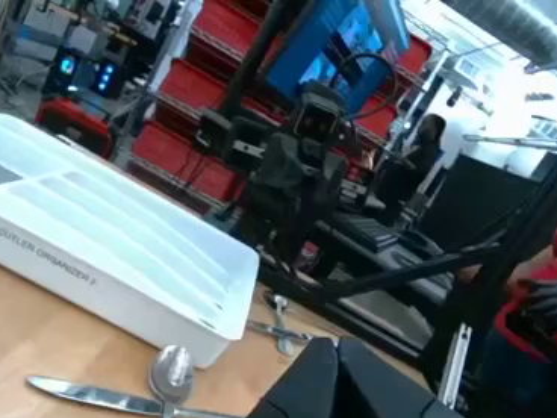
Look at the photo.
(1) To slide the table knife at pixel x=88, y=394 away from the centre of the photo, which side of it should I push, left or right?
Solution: right
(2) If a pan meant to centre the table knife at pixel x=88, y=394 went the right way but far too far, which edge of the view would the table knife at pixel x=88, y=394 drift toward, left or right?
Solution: right
